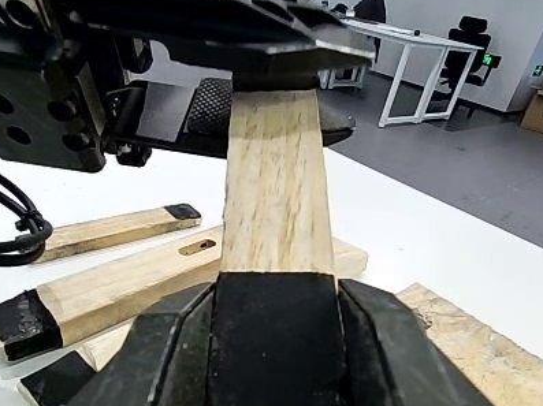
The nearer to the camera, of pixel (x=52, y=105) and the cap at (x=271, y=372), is the cap at (x=271, y=372).
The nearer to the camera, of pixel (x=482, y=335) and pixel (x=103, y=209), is pixel (x=482, y=335).
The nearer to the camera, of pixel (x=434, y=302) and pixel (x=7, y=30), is pixel (x=7, y=30).
